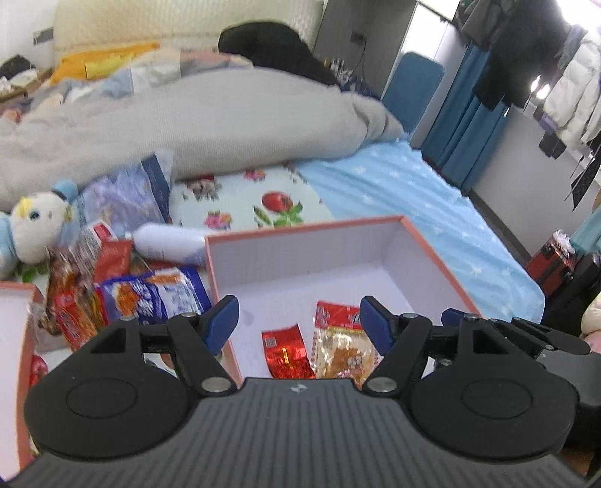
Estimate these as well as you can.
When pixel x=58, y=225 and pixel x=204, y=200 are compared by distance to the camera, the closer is pixel x=58, y=225.
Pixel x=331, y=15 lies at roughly 1564mm from the camera.
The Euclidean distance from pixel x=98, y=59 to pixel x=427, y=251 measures 1751mm.
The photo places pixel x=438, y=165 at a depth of 2261mm.
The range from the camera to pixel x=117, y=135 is 521mm.
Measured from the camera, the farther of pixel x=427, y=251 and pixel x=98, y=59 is pixel x=98, y=59.
